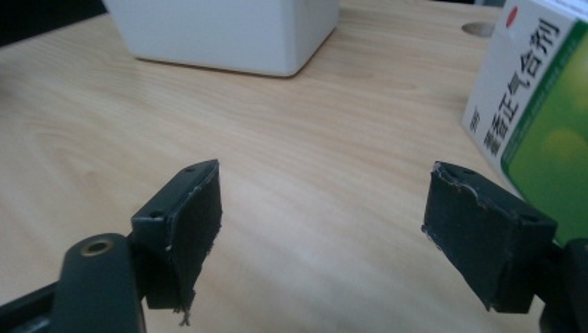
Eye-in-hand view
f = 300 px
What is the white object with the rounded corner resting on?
It is resting on the table.
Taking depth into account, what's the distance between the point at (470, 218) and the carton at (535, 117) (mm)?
114 mm
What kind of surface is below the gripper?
It is a light wood-grain tabletop.
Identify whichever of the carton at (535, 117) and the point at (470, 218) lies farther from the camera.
the carton at (535, 117)
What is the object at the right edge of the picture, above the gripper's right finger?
It is a white and green box with Chinese writing on it.
